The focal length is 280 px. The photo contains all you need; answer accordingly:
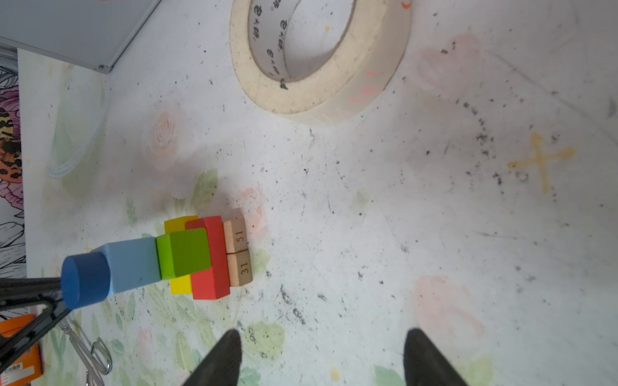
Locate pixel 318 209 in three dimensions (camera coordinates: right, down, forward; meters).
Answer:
(0.008, 0.011, 0.199)

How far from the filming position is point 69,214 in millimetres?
467

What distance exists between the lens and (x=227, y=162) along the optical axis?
253mm

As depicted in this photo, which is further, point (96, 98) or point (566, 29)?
point (96, 98)

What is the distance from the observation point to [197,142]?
278 mm

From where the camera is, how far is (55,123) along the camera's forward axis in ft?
1.647

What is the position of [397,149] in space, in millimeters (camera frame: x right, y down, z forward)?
(54, -24, 166)

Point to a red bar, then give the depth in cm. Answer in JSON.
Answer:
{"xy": [211, 263], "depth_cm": 22.0}

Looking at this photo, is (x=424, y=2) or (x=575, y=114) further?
(x=424, y=2)

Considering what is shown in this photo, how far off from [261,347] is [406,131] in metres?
0.193

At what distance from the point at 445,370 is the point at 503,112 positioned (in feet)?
0.396

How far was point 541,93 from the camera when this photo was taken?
0.413ft

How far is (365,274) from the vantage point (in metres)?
0.179

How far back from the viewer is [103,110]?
1.294 feet

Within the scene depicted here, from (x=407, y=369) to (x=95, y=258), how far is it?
19.0cm

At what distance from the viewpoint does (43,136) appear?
1.765 ft

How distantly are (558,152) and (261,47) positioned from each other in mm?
181

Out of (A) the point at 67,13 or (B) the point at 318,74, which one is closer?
(B) the point at 318,74
